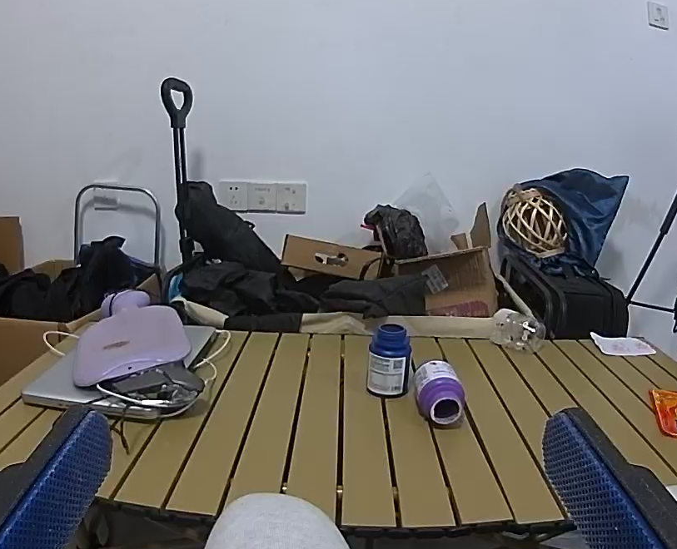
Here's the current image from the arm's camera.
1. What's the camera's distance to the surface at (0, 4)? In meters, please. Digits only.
1.235
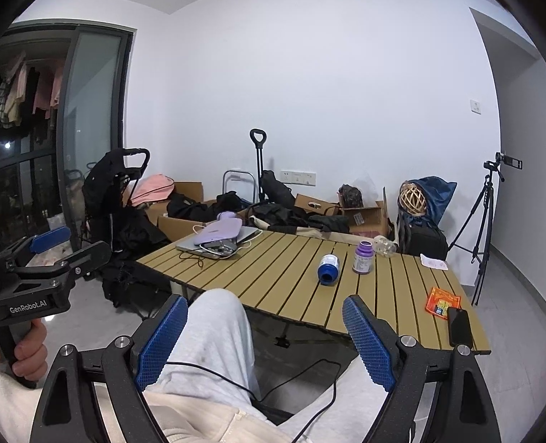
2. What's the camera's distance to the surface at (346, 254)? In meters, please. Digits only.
0.802
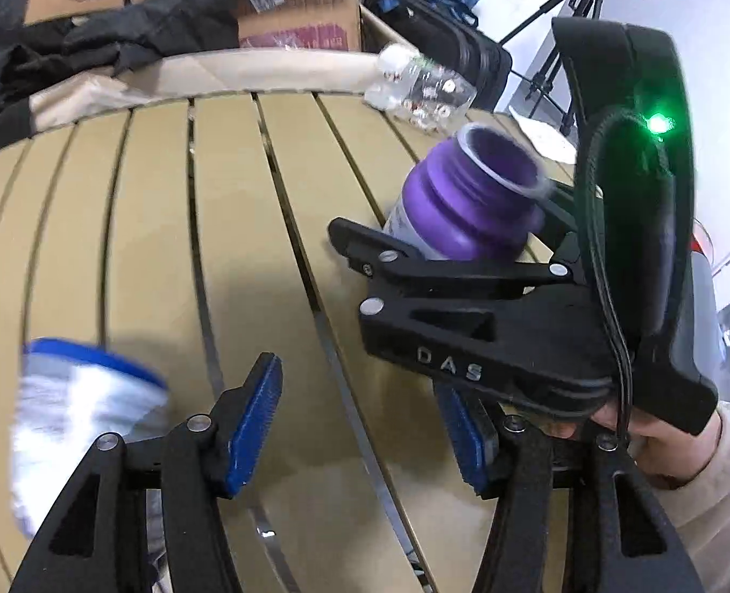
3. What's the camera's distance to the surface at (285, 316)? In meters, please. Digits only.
0.165
